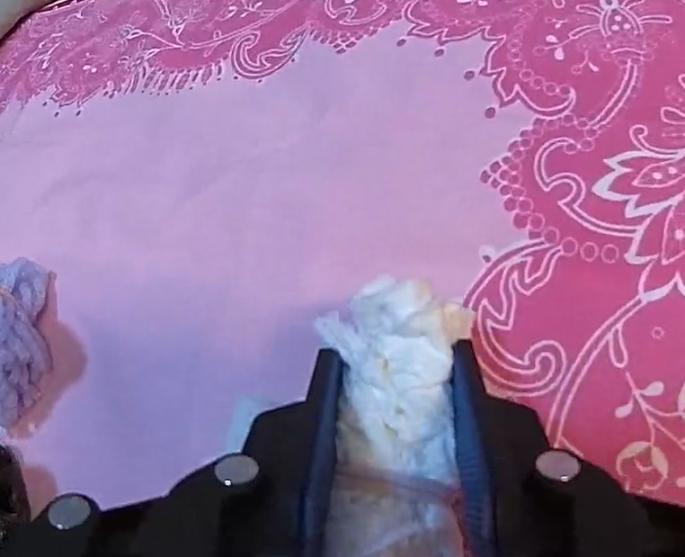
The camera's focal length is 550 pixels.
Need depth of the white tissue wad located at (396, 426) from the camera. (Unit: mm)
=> 104 mm
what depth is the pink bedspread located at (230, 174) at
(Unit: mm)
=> 215 mm
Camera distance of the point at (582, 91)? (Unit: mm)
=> 171 mm
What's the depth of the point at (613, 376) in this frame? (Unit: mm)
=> 130 mm
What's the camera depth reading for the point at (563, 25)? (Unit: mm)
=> 186 mm
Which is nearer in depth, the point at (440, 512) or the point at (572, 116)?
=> the point at (440, 512)
